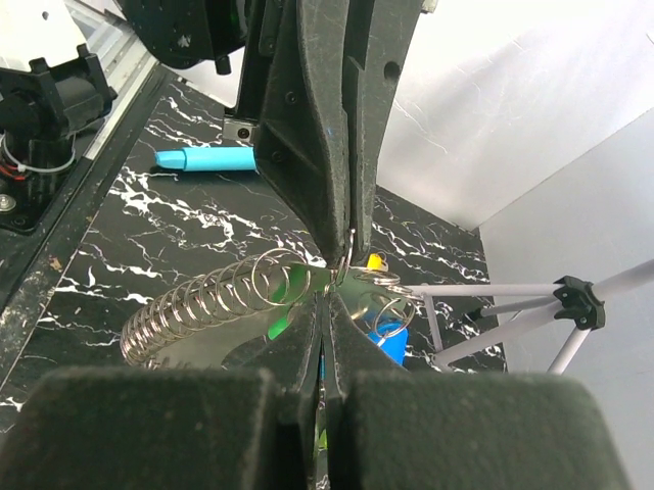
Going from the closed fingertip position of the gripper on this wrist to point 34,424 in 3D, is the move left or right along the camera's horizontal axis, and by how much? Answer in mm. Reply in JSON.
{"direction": "left", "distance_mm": 21}

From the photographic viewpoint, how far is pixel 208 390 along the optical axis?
0.032 metres

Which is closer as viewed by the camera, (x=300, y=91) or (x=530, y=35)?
(x=300, y=91)

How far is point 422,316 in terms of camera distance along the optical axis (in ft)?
2.197

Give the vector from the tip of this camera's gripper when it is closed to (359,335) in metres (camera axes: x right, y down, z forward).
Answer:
(0.009, 0.002, -0.048)

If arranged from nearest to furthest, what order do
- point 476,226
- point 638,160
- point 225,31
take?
point 225,31 → point 638,160 → point 476,226

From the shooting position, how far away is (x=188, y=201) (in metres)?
0.537

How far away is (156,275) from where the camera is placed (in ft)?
1.516

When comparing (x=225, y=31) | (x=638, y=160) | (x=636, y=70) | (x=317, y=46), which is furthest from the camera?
(x=638, y=160)

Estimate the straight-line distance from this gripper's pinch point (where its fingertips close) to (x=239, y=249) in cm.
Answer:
41.0

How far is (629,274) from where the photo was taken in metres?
0.395

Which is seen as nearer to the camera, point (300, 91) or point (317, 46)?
point (317, 46)

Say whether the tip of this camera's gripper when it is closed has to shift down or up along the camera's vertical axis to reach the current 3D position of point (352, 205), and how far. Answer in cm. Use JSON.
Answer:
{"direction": "up", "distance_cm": 3.6}

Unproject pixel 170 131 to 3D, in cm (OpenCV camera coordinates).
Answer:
(-22.9, -17.1, 58.0)

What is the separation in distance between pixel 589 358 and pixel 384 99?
2.161 ft

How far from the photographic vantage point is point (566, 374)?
0.654m

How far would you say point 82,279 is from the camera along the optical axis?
41.7 cm

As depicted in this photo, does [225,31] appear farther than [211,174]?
No

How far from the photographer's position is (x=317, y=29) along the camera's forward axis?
15.0 cm

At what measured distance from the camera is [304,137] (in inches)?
6.78

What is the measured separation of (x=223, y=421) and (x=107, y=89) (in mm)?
462

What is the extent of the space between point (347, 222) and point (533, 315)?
38.8cm

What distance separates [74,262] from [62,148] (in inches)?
4.89

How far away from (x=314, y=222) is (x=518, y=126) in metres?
0.698

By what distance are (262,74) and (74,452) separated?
183 mm

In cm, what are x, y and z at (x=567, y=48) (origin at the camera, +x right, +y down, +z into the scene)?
(37.1, -31.0, 61.2)

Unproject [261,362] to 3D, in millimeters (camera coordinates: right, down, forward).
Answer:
(-14, 23, 82)
